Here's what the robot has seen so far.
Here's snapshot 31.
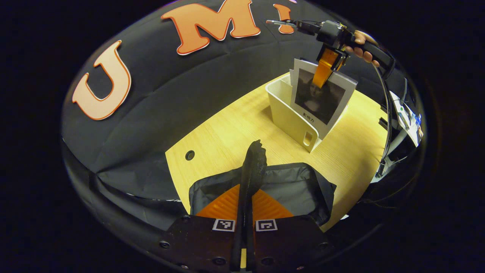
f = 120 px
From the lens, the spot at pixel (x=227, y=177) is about 40 cm away.
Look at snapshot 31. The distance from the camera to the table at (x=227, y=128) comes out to 57 cm.
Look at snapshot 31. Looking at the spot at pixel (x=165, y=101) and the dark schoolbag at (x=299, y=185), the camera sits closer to the dark schoolbag at (x=299, y=185).
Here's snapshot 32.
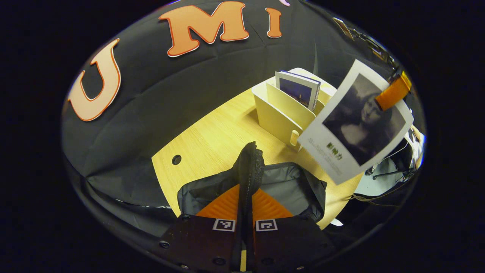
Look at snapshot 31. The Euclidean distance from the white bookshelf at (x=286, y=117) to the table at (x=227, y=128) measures 28 cm.
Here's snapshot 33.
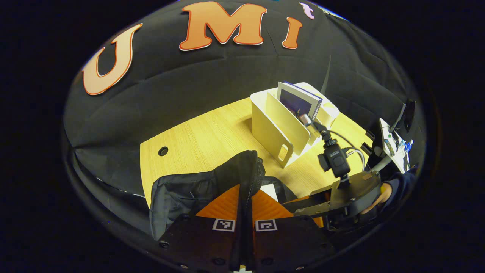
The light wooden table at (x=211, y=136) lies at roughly 52 cm from the camera.
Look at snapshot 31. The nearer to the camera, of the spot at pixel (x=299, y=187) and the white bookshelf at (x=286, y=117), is the spot at pixel (x=299, y=187).
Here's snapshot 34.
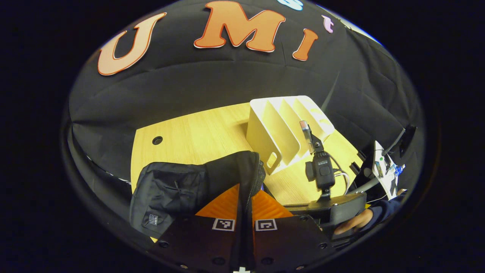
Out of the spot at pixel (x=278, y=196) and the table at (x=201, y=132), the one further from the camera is the table at (x=201, y=132).
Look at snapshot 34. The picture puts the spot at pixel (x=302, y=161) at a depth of 48 cm.
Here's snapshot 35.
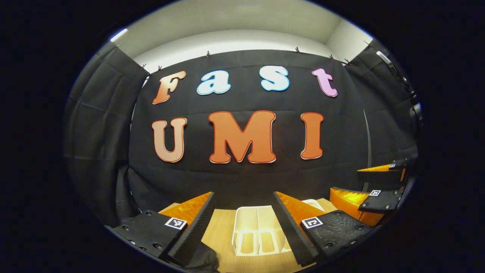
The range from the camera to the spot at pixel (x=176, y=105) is 73 cm.
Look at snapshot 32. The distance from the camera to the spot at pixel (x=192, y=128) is 60 cm.
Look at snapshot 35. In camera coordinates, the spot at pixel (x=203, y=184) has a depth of 70 cm.
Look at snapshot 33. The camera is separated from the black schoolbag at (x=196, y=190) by 32 cm.
